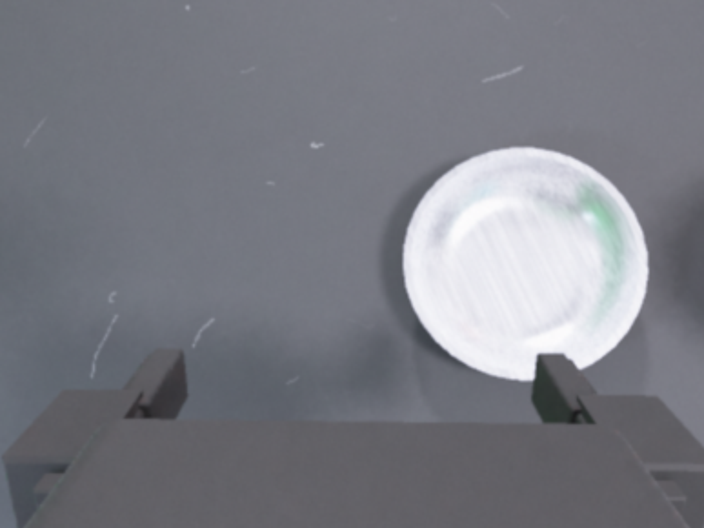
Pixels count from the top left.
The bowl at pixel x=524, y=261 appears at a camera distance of 26.6 centimeters.
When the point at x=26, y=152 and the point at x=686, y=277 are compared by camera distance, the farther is the point at x=26, y=152.
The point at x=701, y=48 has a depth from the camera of 28.3 centimeters.
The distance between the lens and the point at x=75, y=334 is 28.5 centimeters.
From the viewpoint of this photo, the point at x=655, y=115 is 27.8 centimeters away.
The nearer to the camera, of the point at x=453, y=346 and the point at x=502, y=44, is the point at x=453, y=346.
